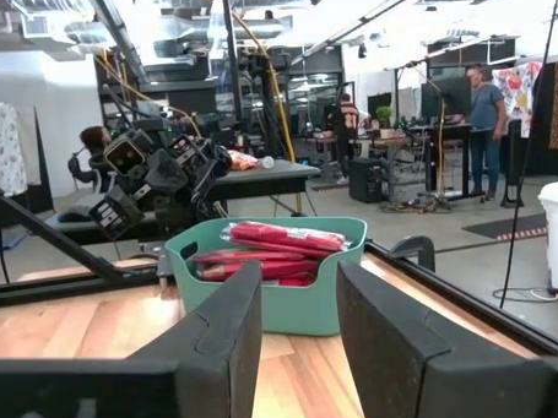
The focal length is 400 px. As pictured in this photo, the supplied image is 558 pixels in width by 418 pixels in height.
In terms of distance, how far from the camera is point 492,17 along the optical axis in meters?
5.190

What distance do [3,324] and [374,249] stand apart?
2.180ft

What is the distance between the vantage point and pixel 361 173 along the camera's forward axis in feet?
16.213

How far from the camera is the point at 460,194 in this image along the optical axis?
4539mm

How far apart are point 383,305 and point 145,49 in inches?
207.63

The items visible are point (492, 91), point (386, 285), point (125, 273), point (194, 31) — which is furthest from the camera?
point (194, 31)

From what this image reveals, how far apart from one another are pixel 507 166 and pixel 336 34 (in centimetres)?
259.9

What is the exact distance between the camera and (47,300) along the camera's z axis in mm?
686

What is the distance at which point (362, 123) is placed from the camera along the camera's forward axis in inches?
208.72

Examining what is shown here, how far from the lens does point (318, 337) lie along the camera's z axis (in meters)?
0.507

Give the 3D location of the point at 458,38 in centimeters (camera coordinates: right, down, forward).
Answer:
(236.3, -225.2, 527.6)

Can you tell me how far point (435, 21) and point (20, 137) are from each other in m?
5.620

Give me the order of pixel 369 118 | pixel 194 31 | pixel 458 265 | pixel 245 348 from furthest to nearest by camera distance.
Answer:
1. pixel 369 118
2. pixel 194 31
3. pixel 458 265
4. pixel 245 348

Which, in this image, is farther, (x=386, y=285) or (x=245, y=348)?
(x=386, y=285)

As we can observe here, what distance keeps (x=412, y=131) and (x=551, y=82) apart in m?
1.968

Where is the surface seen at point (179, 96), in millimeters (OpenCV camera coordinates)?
(-1240, -1404, 4891)

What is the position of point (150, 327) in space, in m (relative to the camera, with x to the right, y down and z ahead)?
(-0.185, 0.171, 0.563)

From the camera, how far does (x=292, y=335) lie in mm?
518

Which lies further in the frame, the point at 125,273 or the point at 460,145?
the point at 460,145

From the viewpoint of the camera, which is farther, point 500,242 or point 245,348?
point 500,242

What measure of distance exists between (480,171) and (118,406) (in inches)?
198.86

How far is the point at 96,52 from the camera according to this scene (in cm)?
473.0

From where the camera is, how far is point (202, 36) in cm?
478.3
